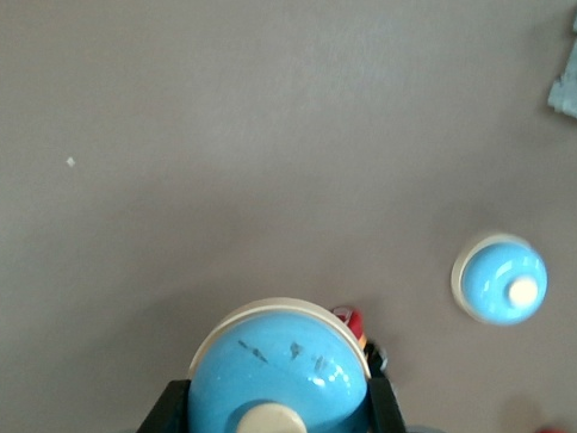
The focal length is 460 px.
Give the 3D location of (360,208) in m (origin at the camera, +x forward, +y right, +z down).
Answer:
(0.323, 0.051, -0.006)

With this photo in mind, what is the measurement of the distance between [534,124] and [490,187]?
0.179 feet

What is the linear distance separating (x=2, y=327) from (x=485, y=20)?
0.388m

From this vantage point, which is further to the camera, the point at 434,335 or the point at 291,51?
the point at 434,335

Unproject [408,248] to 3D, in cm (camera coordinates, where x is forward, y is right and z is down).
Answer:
(33.0, 8.7, 2.3)

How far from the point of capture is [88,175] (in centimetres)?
30.6

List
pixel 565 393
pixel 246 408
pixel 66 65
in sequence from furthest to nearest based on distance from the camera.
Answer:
pixel 565 393 > pixel 66 65 > pixel 246 408

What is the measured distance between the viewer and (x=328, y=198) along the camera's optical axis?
320mm

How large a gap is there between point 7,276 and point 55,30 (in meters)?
0.161

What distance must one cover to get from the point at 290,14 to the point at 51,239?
0.214 m

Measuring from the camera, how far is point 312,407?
12.9 centimetres

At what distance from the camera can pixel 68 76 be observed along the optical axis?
0.296 metres

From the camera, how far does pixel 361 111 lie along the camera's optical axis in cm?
31.3

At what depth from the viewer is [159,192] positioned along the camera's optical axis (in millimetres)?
311

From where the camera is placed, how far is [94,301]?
317mm

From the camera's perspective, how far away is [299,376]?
5.16 inches

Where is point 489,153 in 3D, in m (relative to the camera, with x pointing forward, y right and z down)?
(0.324, 0.144, -0.045)

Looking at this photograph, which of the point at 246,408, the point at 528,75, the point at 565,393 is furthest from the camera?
the point at 565,393

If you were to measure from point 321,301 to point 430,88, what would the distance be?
0.167 metres

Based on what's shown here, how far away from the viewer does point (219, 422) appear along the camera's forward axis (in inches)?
5.21

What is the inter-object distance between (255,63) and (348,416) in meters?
0.236

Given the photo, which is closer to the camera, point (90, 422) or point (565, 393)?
point (90, 422)
